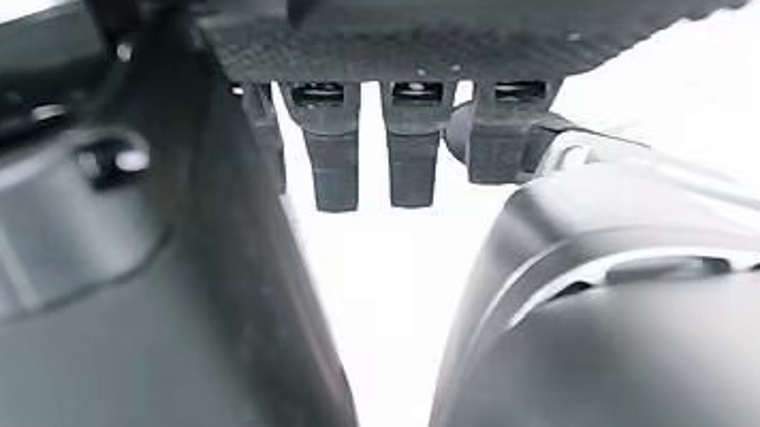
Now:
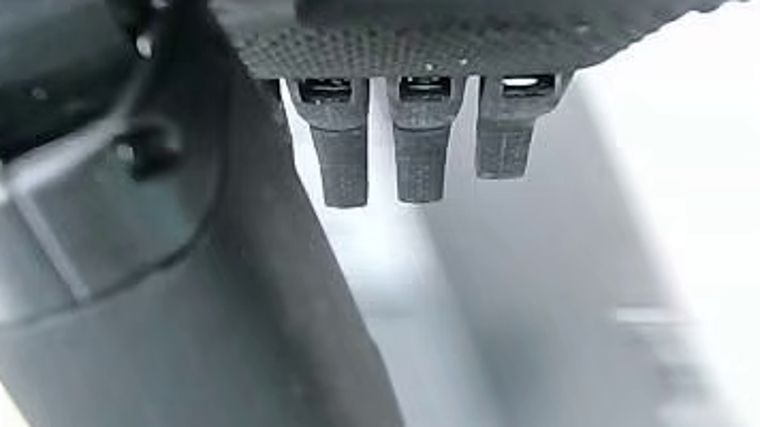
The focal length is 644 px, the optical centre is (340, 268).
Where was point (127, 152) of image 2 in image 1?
moved
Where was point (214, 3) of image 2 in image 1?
on the gripper
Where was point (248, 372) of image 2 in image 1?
moved
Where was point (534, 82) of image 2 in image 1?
on the gripper
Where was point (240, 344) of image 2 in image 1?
moved
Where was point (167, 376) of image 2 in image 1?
moved
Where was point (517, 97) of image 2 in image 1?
on the gripper
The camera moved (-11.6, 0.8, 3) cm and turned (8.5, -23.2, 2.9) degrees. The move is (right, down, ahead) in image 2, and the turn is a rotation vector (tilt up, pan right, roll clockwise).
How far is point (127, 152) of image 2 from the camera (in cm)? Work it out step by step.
Same point in image 1: it moved, so can't triangulate
Depth ≈ 5.4 cm
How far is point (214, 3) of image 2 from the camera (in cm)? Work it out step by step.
Same point in image 1: it moves with the camera, so can't triangulate
Depth ≈ 6.2 cm
